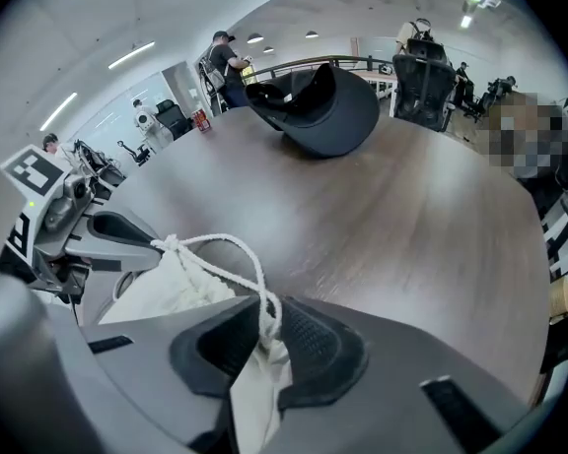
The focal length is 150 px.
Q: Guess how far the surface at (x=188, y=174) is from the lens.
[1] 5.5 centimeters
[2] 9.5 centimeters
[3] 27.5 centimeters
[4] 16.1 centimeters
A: 3
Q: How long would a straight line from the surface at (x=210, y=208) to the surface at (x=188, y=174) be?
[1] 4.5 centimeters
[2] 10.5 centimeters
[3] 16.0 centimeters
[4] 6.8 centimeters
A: 3
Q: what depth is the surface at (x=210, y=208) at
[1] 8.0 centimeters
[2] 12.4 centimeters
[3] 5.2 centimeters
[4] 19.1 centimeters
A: 4
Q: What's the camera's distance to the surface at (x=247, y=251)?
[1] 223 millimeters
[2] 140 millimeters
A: 2
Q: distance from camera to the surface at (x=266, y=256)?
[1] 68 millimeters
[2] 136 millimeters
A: 2
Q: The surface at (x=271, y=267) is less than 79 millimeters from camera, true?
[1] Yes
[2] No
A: 2
